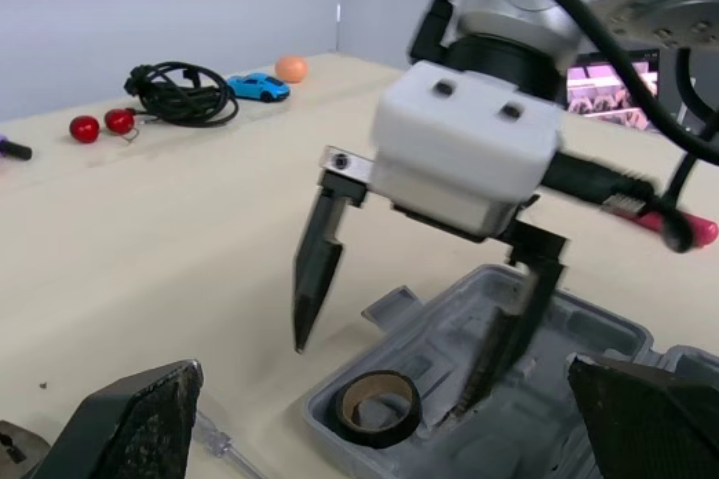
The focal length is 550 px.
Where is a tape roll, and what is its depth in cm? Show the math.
Pixel: (382, 383)
Edges: (335, 410), (420, 410)
Apparent size = 420 - 335 = 85 px
True size ~ 4.3 cm
Depth = focal length * true size / apparent size = 550 * 4.3 / 85 = 27.8 cm
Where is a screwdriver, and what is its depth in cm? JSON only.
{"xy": [219, 445], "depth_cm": 26.6}
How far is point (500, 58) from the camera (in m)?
0.188
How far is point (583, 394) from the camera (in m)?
0.100
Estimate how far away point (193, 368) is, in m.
0.101
